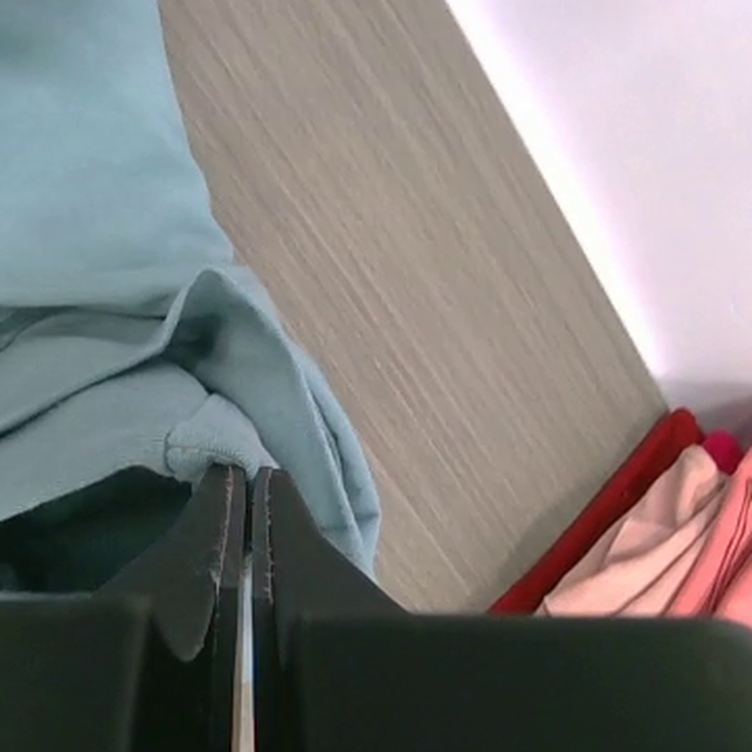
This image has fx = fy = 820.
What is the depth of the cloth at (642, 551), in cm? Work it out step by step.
Physical span ≈ 4.4 cm
Endpoints: (615, 525), (680, 587)
Span in pixels = √((680 − 615)² + (587 − 525)²) = 90 px
Distance from the camera = focal length × physical span / span in pixels = 820 × 4.4 / 90 = 40.1 cm
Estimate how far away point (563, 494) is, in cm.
48.2
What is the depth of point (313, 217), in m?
0.415
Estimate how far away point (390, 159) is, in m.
0.439
